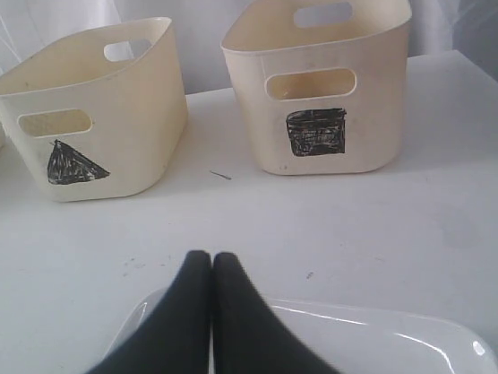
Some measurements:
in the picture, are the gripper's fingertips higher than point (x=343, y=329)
yes

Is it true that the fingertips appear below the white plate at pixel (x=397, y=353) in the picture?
no

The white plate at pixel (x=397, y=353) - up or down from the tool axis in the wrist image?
down

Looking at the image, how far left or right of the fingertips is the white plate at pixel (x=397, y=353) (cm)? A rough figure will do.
13 cm right

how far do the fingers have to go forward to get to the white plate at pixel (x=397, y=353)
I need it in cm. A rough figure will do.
14 cm

